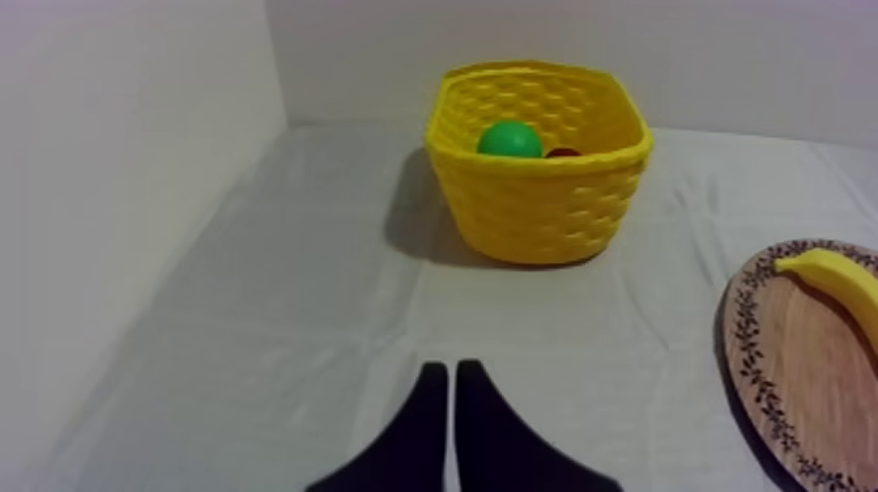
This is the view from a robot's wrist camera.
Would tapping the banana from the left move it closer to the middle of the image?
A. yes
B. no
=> B. no
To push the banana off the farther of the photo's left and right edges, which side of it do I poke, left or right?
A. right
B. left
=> A. right
